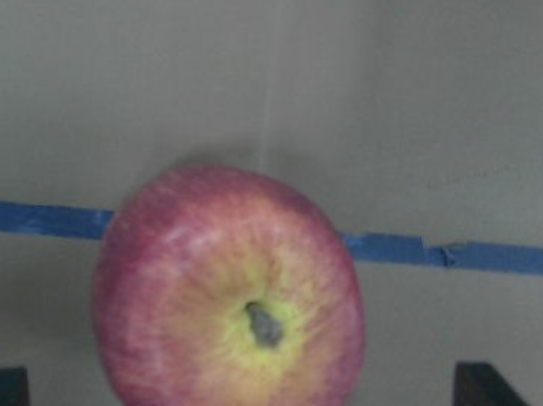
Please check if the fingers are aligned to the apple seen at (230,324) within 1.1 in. Yes.
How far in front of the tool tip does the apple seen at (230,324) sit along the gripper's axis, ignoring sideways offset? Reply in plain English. In the gripper's forward direction, the gap from the tips to the apple seen at (230,324) measures 0.6 cm.
